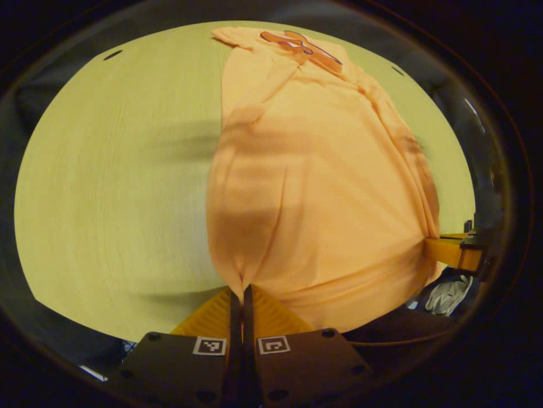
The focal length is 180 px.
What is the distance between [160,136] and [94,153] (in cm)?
9.1

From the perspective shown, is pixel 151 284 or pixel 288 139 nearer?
pixel 151 284

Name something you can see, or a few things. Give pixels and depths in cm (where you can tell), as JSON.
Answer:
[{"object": "desk", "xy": [114, 187], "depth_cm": 12.1}, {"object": "collar", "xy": [300, 44]}]

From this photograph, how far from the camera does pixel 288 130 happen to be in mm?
160

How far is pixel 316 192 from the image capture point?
0.157 meters

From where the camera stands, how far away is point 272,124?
158mm

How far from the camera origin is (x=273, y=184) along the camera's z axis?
0.148 metres

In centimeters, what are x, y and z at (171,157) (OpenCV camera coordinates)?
(-8.7, -4.7, 13.7)

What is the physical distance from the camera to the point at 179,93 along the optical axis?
0.498ft

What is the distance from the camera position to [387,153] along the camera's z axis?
0.624 feet

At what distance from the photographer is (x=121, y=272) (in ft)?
0.360

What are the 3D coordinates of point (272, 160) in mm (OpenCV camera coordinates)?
(2, -42, 152)

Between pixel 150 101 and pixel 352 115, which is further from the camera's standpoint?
pixel 352 115

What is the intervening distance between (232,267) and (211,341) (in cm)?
7.8

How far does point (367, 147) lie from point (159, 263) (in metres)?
0.250

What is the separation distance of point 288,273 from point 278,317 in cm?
5.1

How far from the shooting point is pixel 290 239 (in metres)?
0.145

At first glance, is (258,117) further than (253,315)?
Yes
